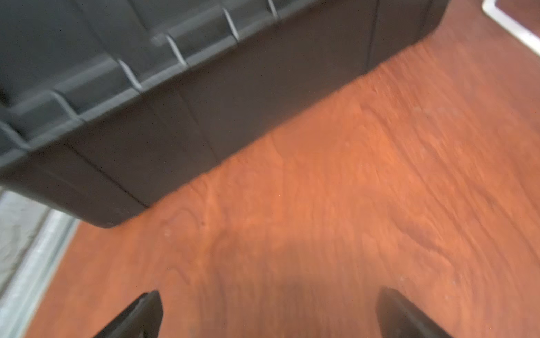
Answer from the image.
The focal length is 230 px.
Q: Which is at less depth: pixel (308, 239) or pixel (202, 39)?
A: pixel (202, 39)
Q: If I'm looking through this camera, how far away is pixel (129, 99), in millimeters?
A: 121 millimeters
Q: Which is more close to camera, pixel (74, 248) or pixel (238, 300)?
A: pixel (238, 300)
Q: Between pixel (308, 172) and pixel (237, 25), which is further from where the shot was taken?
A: pixel (308, 172)
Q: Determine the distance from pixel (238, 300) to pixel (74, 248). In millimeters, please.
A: 159 millimeters
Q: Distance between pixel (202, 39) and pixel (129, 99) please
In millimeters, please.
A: 48 millimeters
